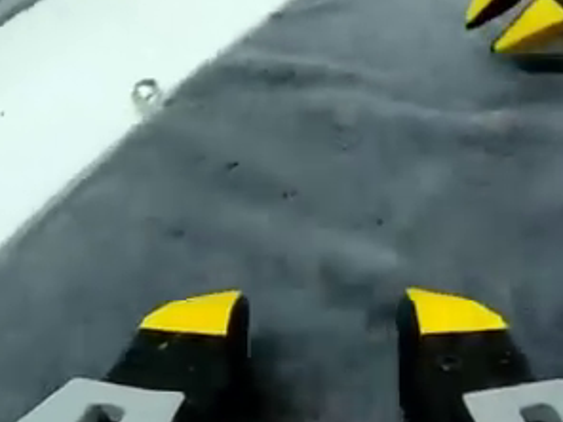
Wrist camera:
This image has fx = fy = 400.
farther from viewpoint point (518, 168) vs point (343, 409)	Point (518, 168).
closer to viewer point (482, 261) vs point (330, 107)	Point (482, 261).
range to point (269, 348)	5.4 inches.
